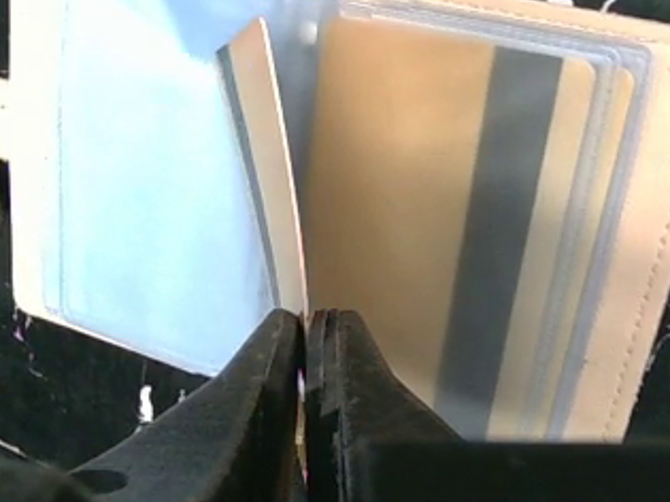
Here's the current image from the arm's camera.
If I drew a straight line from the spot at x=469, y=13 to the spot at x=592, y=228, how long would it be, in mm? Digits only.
48

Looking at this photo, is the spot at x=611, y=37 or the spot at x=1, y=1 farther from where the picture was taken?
spot at x=1, y=1

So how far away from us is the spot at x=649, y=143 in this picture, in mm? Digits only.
152

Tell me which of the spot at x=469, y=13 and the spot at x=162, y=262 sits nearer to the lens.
spot at x=469, y=13

